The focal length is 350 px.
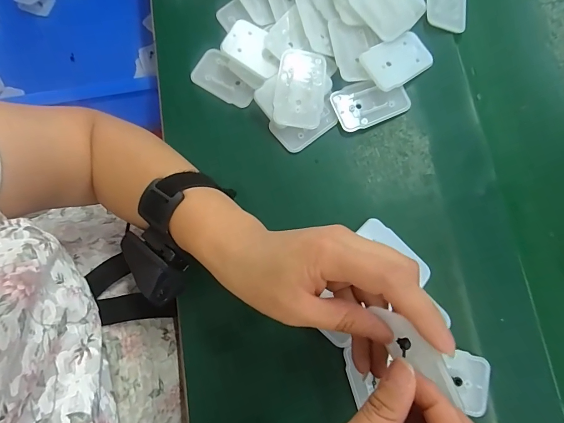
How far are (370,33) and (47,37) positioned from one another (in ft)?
2.199

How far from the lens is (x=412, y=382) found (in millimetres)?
177

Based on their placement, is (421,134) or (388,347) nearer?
(388,347)

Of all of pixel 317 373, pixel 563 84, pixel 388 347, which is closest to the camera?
pixel 388 347

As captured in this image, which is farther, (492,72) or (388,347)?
(492,72)

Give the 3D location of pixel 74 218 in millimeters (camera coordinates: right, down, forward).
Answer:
(-245, 8, 410)

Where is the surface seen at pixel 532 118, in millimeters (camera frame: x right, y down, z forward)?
(233, -87, 324)

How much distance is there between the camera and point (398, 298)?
16.8 centimetres

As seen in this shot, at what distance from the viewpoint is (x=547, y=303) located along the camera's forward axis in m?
0.297

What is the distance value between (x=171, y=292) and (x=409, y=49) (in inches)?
11.92

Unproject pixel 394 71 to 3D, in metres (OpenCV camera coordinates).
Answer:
(0.104, -0.130, 0.322)

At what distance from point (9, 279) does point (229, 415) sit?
195 millimetres

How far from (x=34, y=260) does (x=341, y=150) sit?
0.827 ft

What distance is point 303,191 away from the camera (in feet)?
1.084

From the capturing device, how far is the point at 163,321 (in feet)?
1.129

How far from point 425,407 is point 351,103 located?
0.253 metres

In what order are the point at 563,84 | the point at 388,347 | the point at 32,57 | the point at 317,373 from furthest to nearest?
the point at 32,57 > the point at 563,84 > the point at 317,373 > the point at 388,347

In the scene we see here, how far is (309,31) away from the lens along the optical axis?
1.088 feet

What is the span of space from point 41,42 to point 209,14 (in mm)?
521

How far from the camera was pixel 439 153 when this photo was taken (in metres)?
0.314

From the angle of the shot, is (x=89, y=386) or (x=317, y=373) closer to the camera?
(x=89, y=386)

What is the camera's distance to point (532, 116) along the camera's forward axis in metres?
0.324

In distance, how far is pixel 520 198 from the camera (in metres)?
0.308
